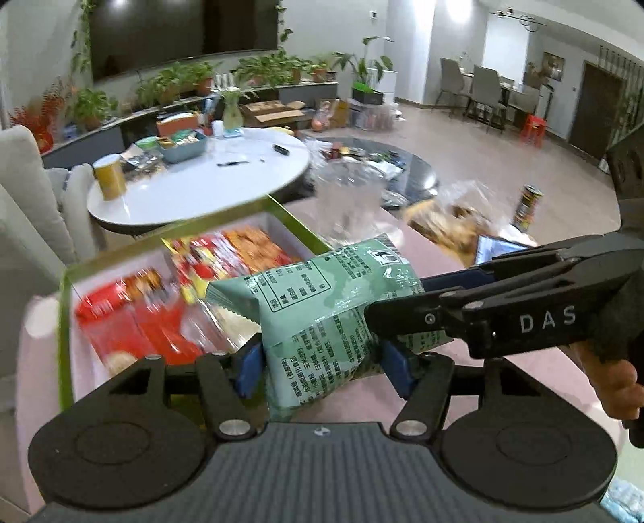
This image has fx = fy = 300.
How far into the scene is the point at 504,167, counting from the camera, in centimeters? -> 234.4 cm
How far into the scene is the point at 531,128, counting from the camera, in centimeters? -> 317.6 cm
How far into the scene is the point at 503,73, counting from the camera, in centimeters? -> 342.1 cm
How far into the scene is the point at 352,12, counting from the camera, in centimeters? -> 221.3 cm
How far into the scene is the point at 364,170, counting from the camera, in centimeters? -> 37.1 cm
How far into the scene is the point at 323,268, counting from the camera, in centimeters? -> 14.9 cm
